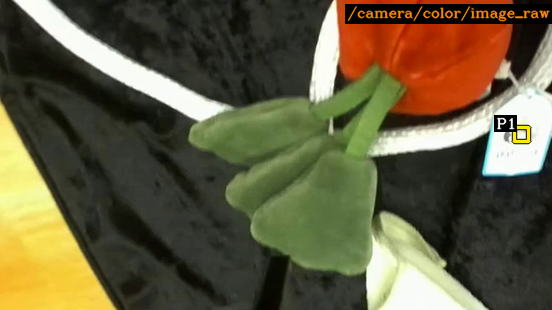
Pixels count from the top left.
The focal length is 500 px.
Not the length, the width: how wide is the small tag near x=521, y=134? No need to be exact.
Roughly 33mm.

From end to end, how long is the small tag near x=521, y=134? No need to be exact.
Roughly 50mm.

